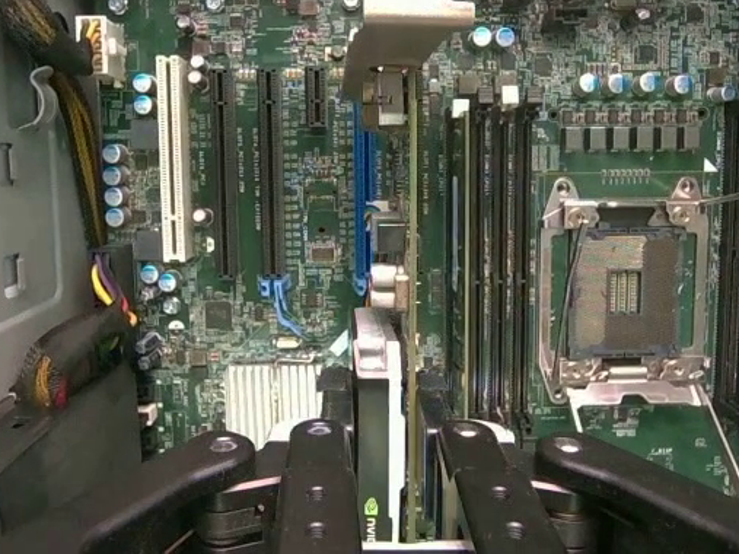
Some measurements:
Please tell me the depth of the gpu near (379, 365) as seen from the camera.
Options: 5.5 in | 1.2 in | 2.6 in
5.5 in

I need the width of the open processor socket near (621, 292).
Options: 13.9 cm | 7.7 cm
7.7 cm

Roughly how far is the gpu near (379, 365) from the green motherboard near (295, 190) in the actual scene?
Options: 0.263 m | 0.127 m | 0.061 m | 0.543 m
0.127 m

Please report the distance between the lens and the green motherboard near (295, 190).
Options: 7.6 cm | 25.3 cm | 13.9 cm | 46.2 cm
25.3 cm

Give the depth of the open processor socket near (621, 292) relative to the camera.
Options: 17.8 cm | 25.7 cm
25.7 cm

